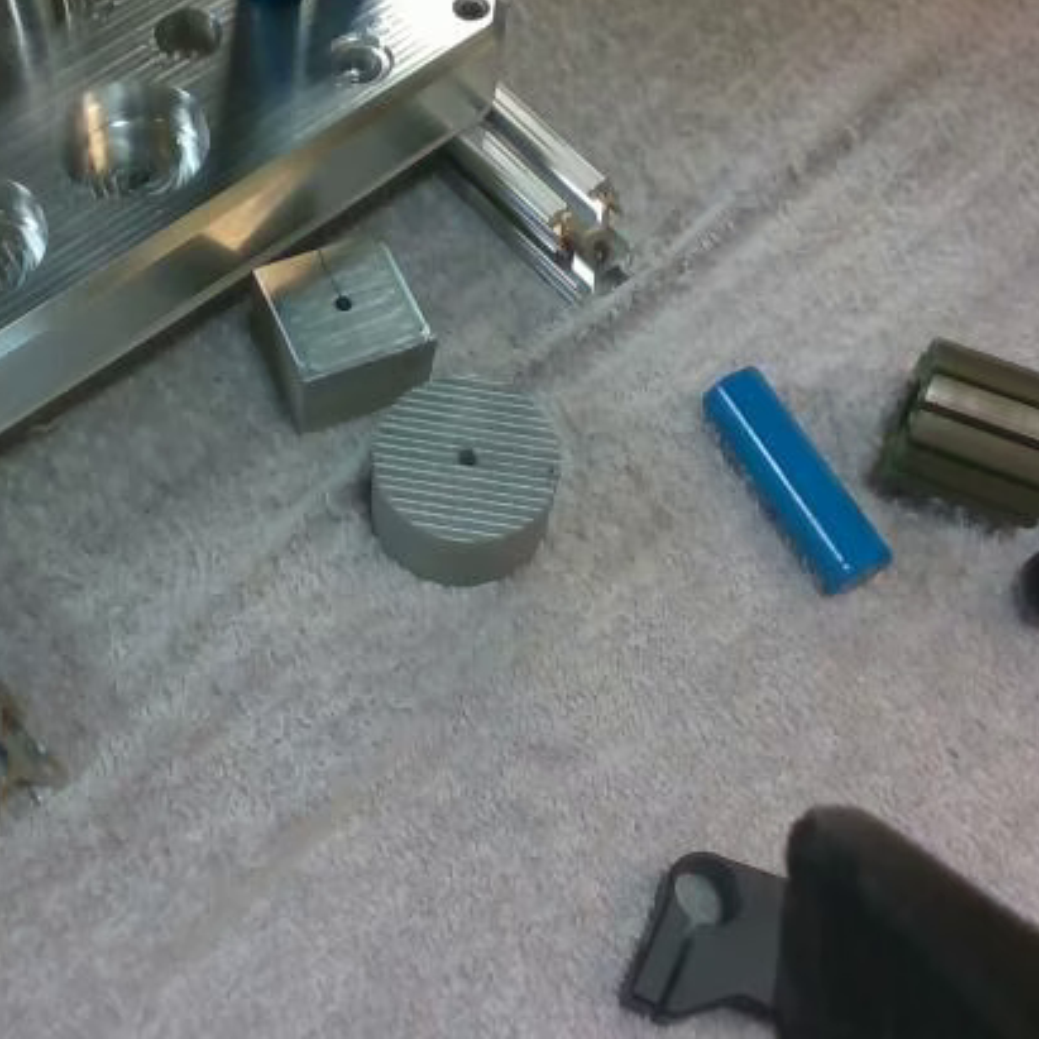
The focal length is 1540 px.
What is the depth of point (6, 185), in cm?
40.5
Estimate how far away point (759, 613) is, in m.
0.409
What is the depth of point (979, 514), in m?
0.422
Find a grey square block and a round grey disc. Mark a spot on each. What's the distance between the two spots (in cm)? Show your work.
Grey square block: at (350, 342), depth ≈ 41.4 cm
Round grey disc: at (468, 451), depth ≈ 40.0 cm
Difference in the image plane ≈ 4.2 cm
Depth difference = 41.4 - 40.0 = 1.4 cm
Total distance = sqrt(difference in the image plane^2 + depth difference^2) = sqrt(4.2^2 + 1.4^2) = 4.4 cm
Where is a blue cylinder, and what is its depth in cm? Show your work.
Position in the image: (822, 519)
Opposite edges: (723, 380), (864, 580)
Size in pixels = sqrt((864 - 723)^2 + (580 - 380)^2) = 245 px
Physical size ≈ 6.6 cm
Distance from the camera = focal length * physical size / size in pixels = 1540 * 6.6 / 245 = 41.5 cm
